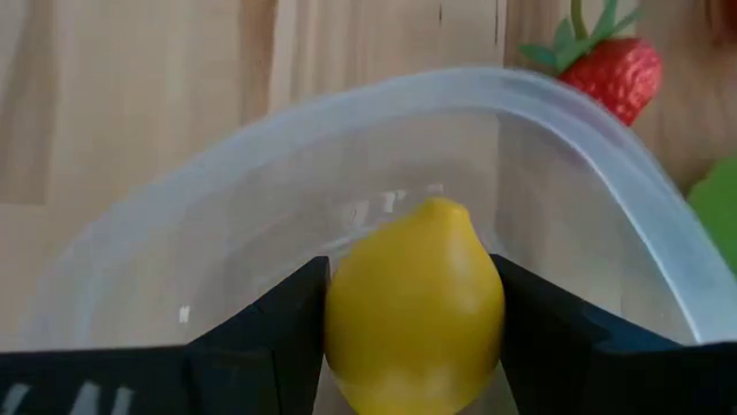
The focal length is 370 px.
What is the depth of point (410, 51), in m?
0.135
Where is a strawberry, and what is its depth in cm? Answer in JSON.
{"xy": [610, 67], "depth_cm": 10.4}
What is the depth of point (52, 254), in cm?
14.9
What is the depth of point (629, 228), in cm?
12.4
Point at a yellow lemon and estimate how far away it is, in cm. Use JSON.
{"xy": [416, 303], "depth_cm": 7.6}
